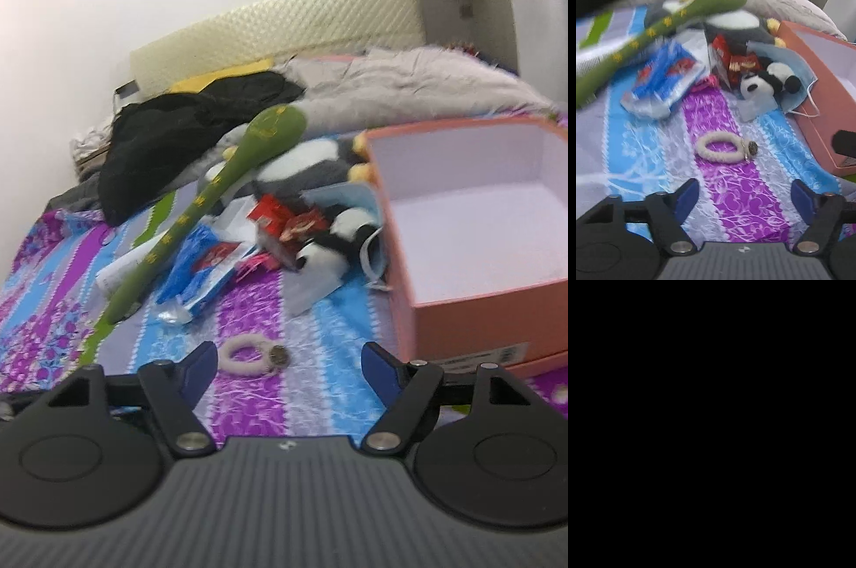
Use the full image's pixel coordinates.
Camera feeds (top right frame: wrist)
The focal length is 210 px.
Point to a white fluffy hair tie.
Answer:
[721, 148]

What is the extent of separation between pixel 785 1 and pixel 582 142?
3.223 feet

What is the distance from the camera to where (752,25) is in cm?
40.0

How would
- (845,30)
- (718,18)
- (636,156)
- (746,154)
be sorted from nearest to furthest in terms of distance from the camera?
1. (636,156)
2. (746,154)
3. (718,18)
4. (845,30)

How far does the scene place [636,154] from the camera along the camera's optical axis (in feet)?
0.883

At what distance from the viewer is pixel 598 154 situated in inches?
9.74

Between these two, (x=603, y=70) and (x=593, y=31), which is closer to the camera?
(x=603, y=70)

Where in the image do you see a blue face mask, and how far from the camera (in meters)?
(802, 71), 0.353 meters

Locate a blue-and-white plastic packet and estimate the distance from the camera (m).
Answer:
[666,76], 0.313 m

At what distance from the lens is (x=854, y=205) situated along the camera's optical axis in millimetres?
80

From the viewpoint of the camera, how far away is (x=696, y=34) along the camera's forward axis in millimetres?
387

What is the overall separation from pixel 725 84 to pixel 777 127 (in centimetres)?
13.1

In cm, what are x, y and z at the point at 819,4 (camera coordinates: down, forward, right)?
(-132.0, 159.8, 96.1)

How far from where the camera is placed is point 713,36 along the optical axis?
0.395m

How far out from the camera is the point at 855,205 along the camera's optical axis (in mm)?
79

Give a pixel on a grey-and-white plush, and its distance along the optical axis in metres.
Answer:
(734, 24), 0.391 metres

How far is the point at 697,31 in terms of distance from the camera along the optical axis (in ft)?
1.270

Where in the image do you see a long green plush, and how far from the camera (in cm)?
(654,33), 33.6 cm

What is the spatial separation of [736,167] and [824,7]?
205.3 centimetres

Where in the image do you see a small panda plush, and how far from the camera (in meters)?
(769, 80), 0.360 meters

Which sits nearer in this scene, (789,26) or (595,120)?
(595,120)

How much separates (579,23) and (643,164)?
47.6cm

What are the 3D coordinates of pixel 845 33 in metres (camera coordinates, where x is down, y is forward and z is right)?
(-1.199, 1.868, 1.414)
